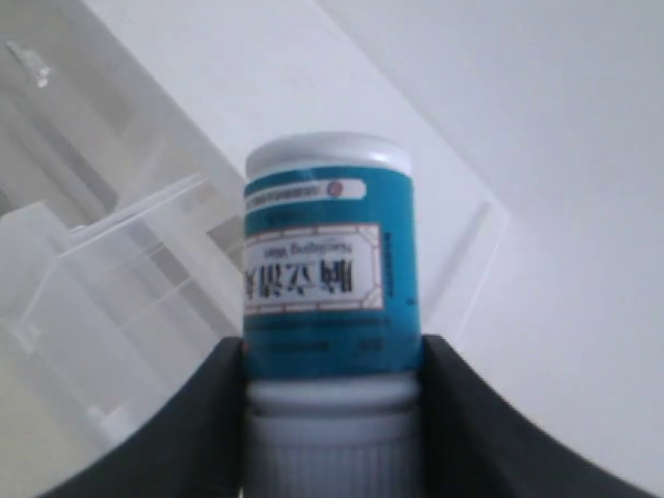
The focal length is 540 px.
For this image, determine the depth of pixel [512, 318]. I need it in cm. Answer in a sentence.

Relative to the camera, pixel [512, 318] sits at a depth of 50.0 centimetres.

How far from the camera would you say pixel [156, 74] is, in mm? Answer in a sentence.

The z-distance from the camera to pixel [156, 74] is 263 millimetres.

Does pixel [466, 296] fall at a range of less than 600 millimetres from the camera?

Yes.

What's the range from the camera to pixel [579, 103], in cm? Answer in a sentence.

Pixel [579, 103] sits 40.9 centimetres from the camera.

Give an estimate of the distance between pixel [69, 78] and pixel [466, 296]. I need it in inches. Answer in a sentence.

Between pixel [69, 78] and pixel [466, 296], the distance is 10.2 inches.

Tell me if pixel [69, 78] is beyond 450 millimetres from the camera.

No.

